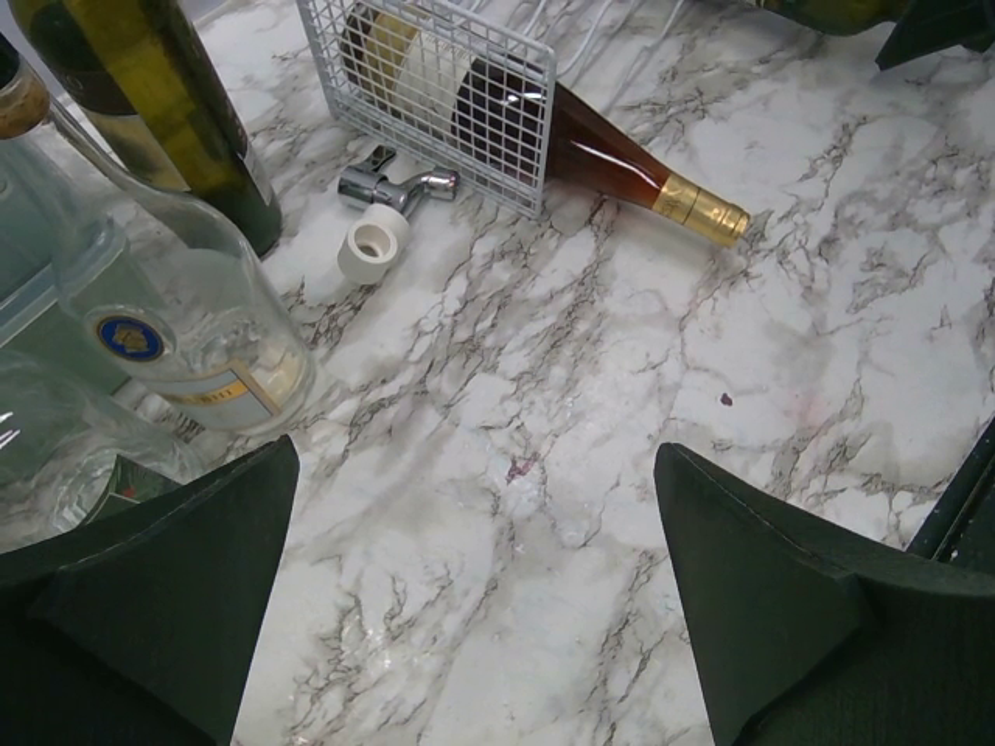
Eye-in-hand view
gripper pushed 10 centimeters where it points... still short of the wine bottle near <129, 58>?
Yes

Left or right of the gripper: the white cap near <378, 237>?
Left

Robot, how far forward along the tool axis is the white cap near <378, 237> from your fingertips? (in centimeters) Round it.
25 centimeters

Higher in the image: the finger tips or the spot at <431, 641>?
The finger tips

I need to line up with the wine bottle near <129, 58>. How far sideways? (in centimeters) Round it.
18 centimeters to the left

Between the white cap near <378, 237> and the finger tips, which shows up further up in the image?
The white cap near <378, 237>

